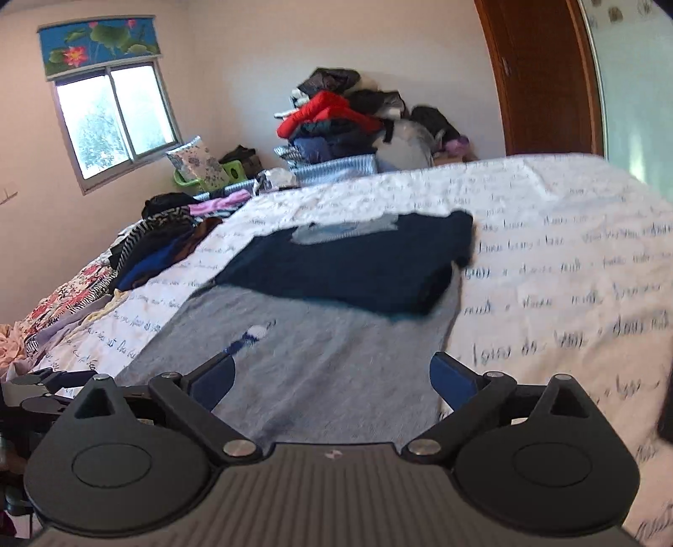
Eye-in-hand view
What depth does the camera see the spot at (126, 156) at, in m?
2.018
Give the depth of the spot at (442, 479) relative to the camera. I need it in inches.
1.8
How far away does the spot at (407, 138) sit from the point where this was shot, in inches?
78.3
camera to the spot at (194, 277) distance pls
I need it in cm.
61.3
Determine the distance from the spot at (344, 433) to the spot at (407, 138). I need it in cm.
213.7
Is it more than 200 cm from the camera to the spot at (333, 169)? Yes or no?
no
